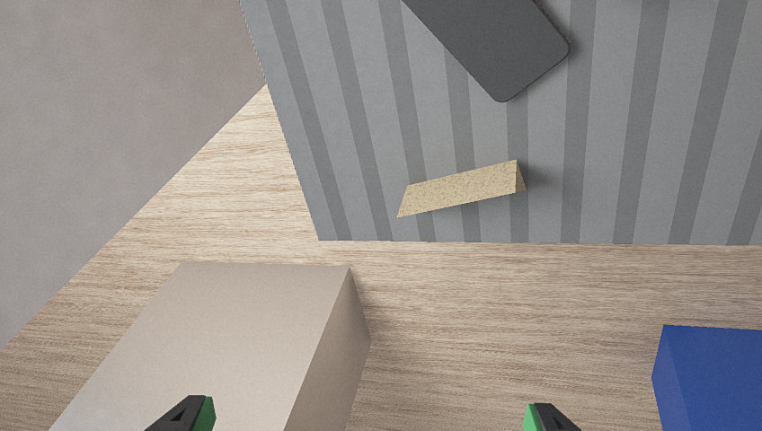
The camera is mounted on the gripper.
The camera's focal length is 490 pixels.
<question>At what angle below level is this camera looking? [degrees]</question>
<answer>49°</answer>
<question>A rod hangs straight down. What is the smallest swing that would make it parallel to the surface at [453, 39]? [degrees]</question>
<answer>90°</answer>
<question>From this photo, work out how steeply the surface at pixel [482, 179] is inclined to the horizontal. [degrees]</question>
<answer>90°</answer>
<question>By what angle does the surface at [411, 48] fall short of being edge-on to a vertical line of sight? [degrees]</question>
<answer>90°</answer>
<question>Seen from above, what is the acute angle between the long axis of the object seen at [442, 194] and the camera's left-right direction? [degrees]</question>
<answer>25°</answer>
